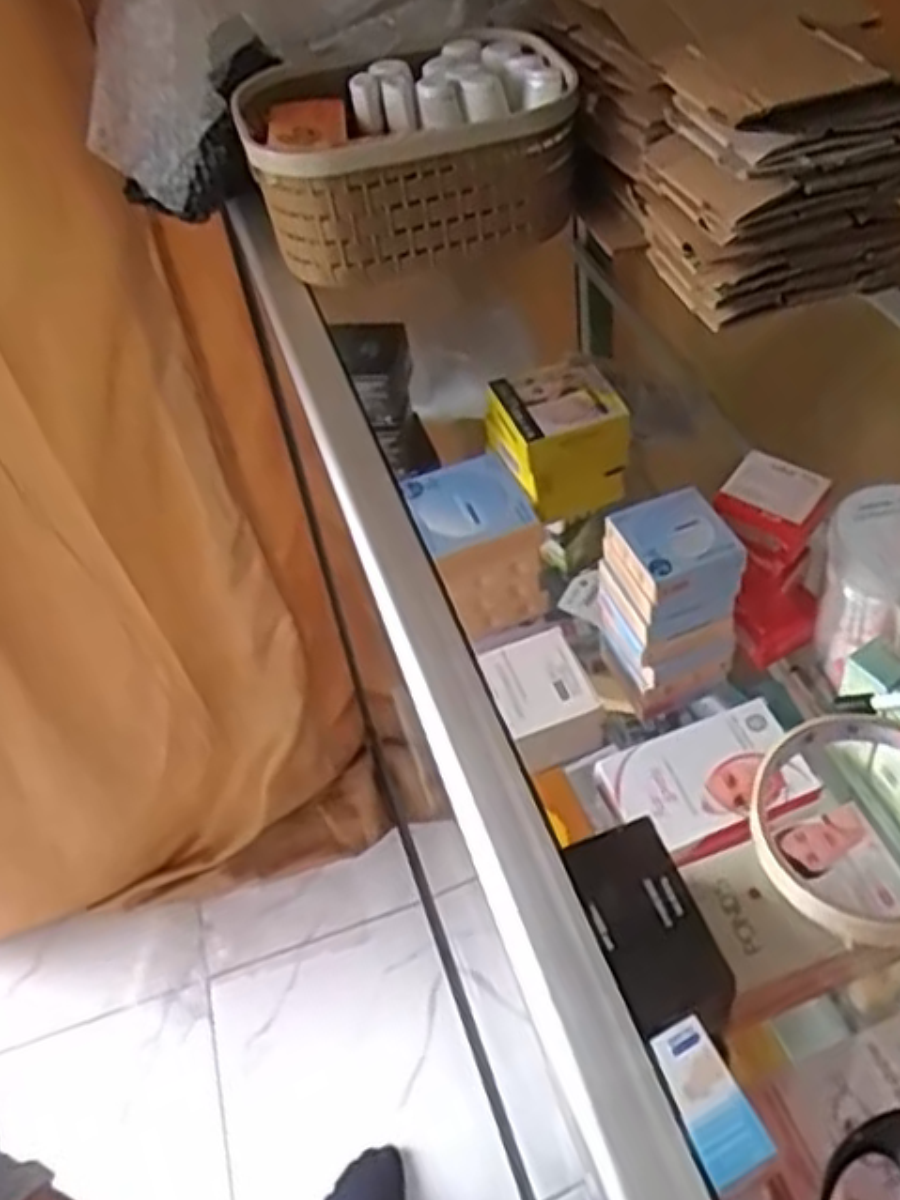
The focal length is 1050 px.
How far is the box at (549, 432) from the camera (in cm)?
82.3
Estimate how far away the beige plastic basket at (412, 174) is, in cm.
69.6
